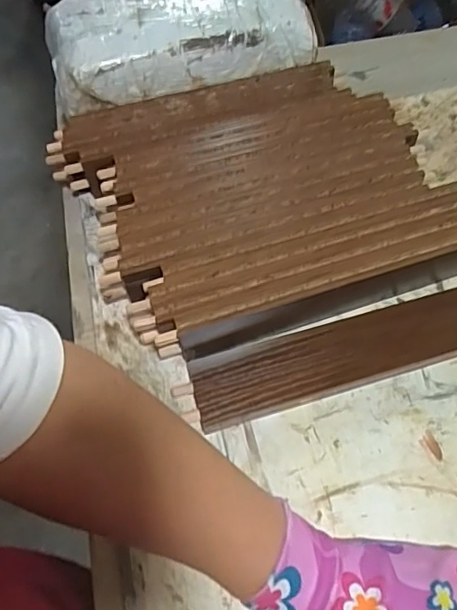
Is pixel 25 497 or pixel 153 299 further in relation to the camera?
pixel 153 299

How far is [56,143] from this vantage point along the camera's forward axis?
0.474 metres

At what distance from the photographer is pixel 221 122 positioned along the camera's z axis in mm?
477

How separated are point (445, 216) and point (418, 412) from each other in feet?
0.504

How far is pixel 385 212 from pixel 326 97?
144 mm

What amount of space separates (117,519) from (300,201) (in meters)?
0.263

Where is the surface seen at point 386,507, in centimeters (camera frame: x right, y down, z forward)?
(10.5, 13.2, 36.1)

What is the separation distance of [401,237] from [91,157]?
27.0 centimetres

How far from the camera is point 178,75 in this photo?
0.475 m

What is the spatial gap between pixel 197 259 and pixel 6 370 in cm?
19.2

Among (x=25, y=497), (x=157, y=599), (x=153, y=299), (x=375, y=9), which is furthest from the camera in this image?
(x=375, y=9)

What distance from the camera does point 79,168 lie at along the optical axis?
0.466m

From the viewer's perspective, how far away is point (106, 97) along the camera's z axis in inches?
18.73

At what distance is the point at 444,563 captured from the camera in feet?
1.043

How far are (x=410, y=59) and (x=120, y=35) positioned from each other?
330mm

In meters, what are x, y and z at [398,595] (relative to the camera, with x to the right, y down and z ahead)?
(0.092, 0.154, 0.297)

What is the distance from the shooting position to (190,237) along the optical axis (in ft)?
1.347

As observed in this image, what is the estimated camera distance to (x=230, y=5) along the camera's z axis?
1.561 feet

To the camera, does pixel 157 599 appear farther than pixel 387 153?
No

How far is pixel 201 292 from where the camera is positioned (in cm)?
38.6

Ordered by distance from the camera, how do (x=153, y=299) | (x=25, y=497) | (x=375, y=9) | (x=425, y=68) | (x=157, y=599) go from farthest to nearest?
1. (x=375, y=9)
2. (x=425, y=68)
3. (x=153, y=299)
4. (x=157, y=599)
5. (x=25, y=497)

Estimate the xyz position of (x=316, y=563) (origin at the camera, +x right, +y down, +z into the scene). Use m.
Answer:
(0.048, 0.139, 0.303)

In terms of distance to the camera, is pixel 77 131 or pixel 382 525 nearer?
pixel 382 525
